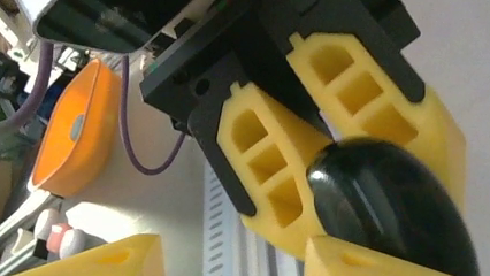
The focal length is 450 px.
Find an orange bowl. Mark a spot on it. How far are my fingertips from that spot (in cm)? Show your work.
Where the fingertips would meet: at (235, 255), depth ≈ 9.4 cm
Orange bowl: at (76, 146), depth ≈ 67.0 cm
Forward = object depth - fingertip depth = 67.0 - 9.4 = 57.6 cm
Right of the fingertips ≈ -22.8 cm
Down from the fingertips ≈ 4.4 cm
Total distance = sqrt(forward^2 + right^2 + down^2) = sqrt(57.6^2 + (-22.8)^2 + 4.4^2) = 62.1 cm
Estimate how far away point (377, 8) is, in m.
0.164
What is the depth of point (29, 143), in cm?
331.3
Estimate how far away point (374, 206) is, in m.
0.087
